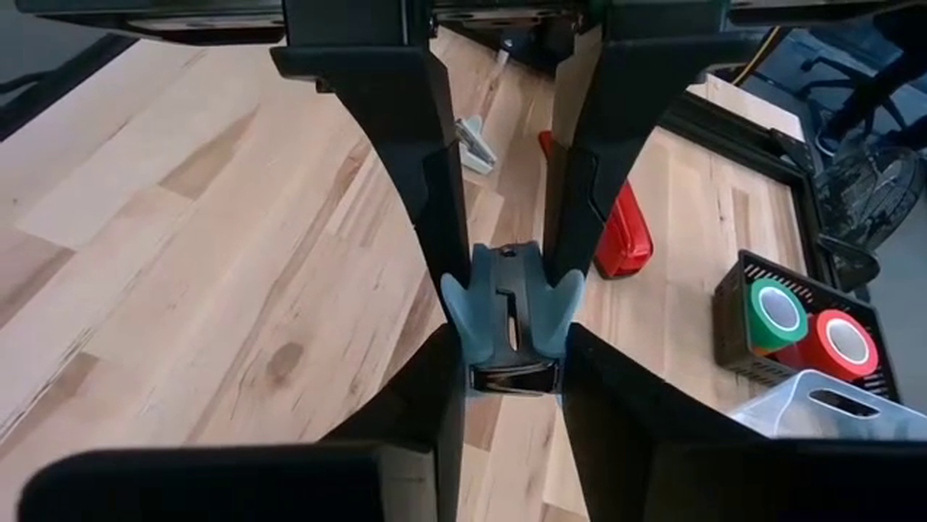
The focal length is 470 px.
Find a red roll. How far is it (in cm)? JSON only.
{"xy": [835, 350], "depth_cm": 40.7}
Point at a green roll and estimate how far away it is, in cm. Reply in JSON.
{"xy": [777, 316], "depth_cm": 40.9}
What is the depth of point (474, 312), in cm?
10.6
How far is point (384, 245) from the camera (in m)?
0.386
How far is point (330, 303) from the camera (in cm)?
34.6
